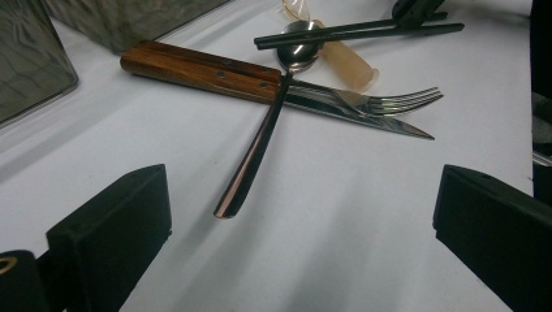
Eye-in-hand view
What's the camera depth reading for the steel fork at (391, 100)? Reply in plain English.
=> Seen from the camera, the steel fork at (391, 100) lies at a depth of 0.200 m.
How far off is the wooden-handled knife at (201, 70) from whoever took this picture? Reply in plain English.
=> Along the camera's viewing axis, the wooden-handled knife at (201, 70) is 0.178 m out.
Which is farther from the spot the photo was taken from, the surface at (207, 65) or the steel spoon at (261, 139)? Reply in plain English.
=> From the camera's viewpoint, the farther of the surface at (207, 65) and the steel spoon at (261, 139) is the surface at (207, 65).
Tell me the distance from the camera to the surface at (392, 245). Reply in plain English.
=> The depth of the surface at (392, 245) is 0.139 m.
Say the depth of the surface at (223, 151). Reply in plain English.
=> Relative to the camera, the surface at (223, 151) sits at a depth of 0.158 m.
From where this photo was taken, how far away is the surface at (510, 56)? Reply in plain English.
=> From the viewpoint of this photo, the surface at (510, 56) is 0.273 m away.
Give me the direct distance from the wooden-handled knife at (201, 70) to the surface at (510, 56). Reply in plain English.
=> Straight-line distance, the wooden-handled knife at (201, 70) to the surface at (510, 56): 0.295 m.
